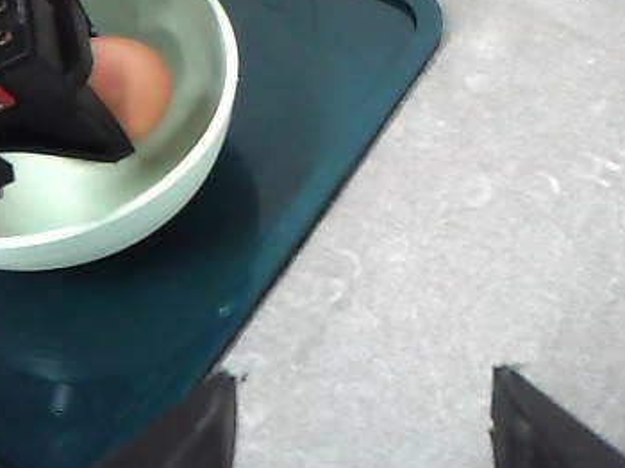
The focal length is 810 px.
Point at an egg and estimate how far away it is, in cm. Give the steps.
Position in the image: (131, 77)
Endpoints: (99, 36), (161, 116)
Apparent size = √((161 - 99)² + (116 - 36)²) = 101 px
Real size ≈ 3.5 cm
Distance from the camera = focal length × real size / apparent size = 810 × 3.5 / 101 = 28.1 cm
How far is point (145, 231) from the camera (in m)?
0.27
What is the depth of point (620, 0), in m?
0.38
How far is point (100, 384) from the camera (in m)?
0.28
